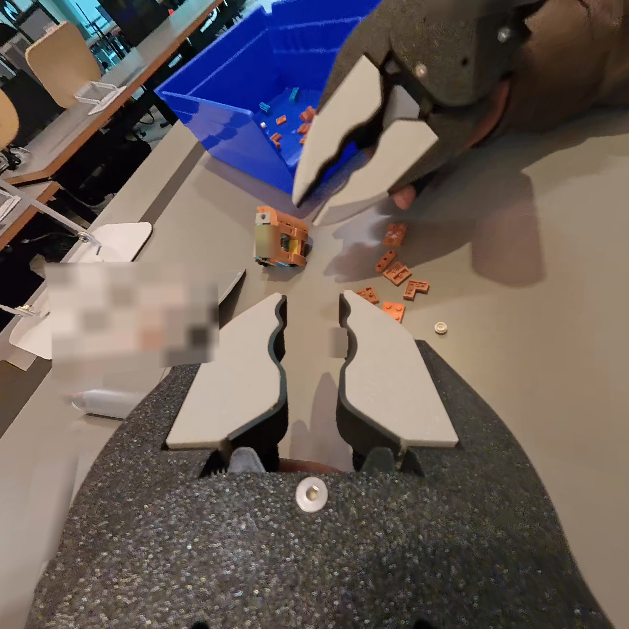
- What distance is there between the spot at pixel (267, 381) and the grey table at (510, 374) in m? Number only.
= 0.157
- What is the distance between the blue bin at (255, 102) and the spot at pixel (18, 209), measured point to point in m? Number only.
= 1.450
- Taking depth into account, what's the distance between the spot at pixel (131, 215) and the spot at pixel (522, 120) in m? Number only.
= 0.540
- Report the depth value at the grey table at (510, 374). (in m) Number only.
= 0.160
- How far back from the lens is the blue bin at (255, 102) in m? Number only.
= 0.455
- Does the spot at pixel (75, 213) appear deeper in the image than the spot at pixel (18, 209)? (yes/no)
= Yes
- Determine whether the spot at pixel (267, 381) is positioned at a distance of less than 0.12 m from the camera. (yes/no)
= Yes
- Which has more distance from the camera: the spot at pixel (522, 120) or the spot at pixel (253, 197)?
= spot at pixel (253, 197)
